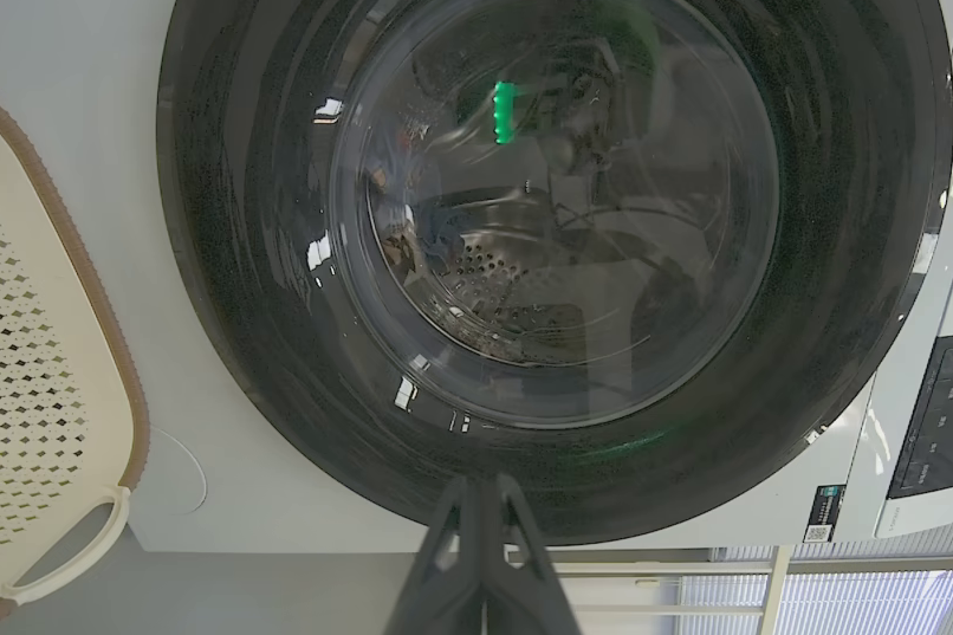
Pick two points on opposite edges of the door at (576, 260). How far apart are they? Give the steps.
Physical size ~ 43.4 cm
Edges: (177, 260), (913, 260)
Size in pixels = 913 - 177 = 736 px
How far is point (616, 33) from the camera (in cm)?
34.0
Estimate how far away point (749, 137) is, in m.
0.345
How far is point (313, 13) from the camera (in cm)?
30.4
